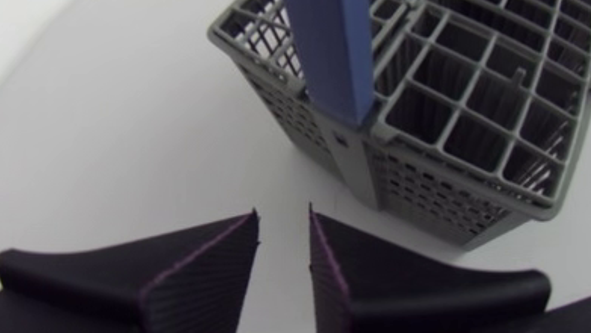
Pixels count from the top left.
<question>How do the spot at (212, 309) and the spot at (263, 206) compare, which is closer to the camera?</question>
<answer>The spot at (212, 309).</answer>
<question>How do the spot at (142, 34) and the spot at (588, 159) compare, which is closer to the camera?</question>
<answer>The spot at (588, 159).</answer>
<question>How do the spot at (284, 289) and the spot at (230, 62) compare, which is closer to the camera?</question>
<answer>The spot at (284, 289).</answer>
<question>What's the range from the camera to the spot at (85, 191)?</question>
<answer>About 28.7 centimeters.</answer>
